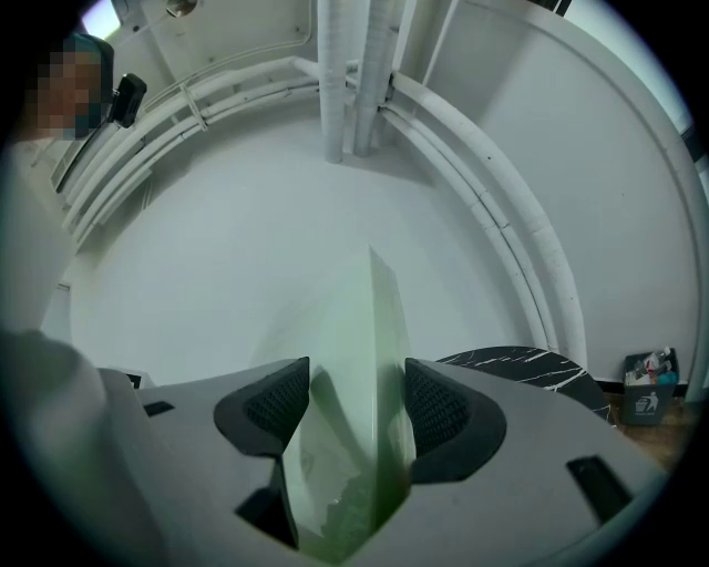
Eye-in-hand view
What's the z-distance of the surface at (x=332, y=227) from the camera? 809 millimeters
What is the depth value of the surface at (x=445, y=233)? 869 millimeters
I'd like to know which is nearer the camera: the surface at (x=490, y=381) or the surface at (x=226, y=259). the surface at (x=490, y=381)
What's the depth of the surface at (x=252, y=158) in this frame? 861 millimeters
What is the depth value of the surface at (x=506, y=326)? 789 millimeters
